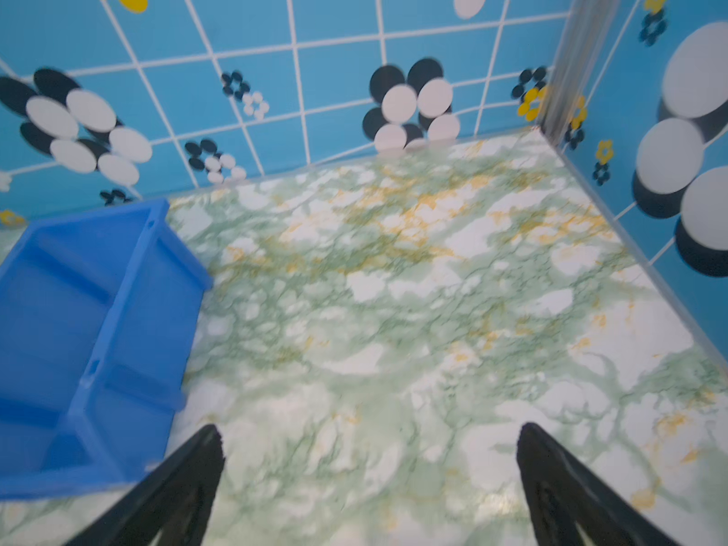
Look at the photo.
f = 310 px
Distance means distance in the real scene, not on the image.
- Distance between the point at (674, 137) and the point at (90, 340) please
- Around 70.0 cm
- Depth estimate for the point at (674, 137), please.
- Around 31.9 cm
- Compare the depth of the point at (694, 352) and the point at (274, 255). Which is farther?
- The point at (274, 255)
